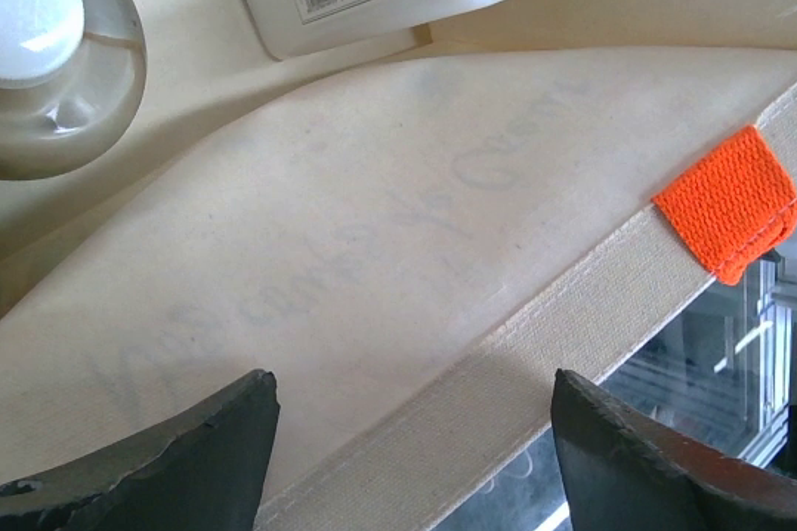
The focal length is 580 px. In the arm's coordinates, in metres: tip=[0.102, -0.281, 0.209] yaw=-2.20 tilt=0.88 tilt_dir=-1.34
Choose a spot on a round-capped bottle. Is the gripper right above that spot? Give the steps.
Round-capped bottle: at (9, 11)
Spot straight below the gripper: (415, 380)
Gap right in the image ≈ -0.074 m
Gap up in the image ≈ 0.082 m
Image right, in the arm's axes = (cos(yaw), sin(yaw)) = (cos(-2.20), sin(-2.20)) = (-0.589, -0.808)
Image up, in the arm's axes = (-sin(yaw), cos(yaw)) = (0.808, -0.589)
Move = gap right · image right + gap up · image up = -0.074 · (-0.589, -0.808) + 0.082 · (0.808, -0.589) = (0.110, 0.011) m
Goal = tip + move = (0.102, -0.281) + (0.110, 0.011) = (0.212, -0.270) m
Length of the move = √(0.110² + 0.011²) = 0.111 m
Lined up (within 0.02 m)? 0.111 ≥ 0.02, so no
